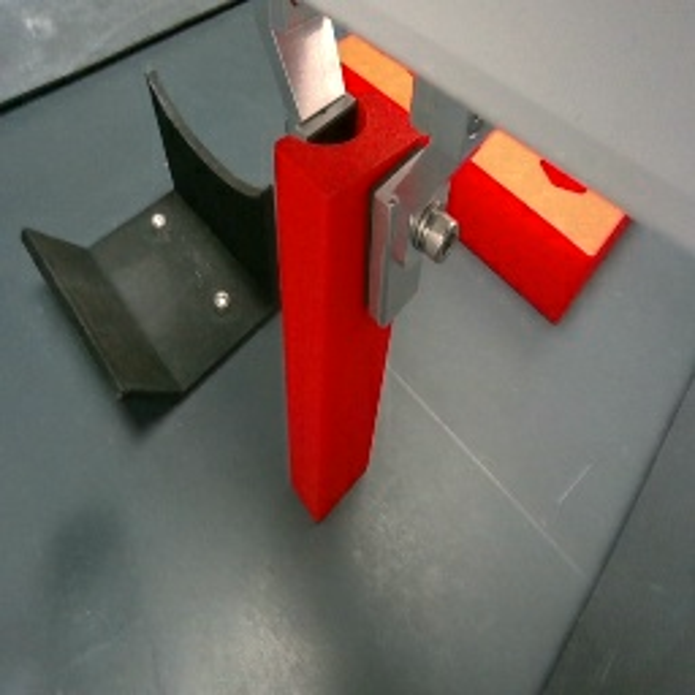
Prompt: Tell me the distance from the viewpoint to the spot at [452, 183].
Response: Approximately 30.4 cm.

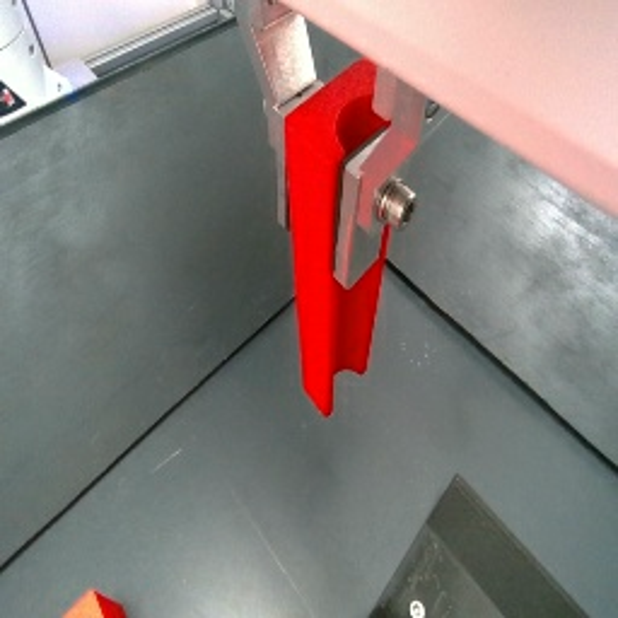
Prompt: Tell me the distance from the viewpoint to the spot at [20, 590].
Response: Approximately 28.5 cm.

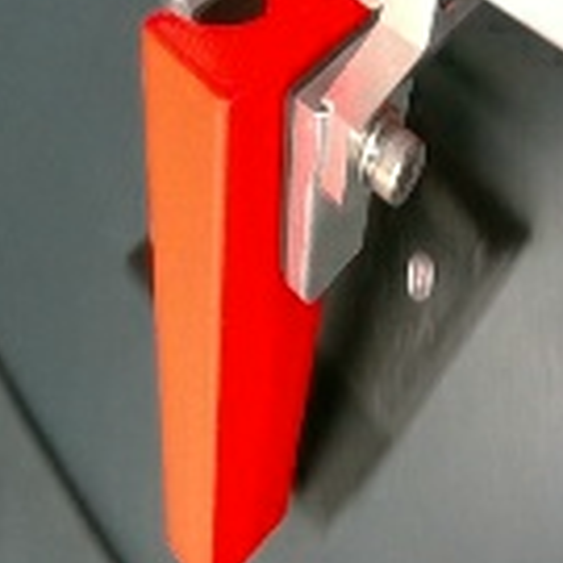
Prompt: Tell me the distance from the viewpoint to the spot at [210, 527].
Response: Approximately 18.2 cm.

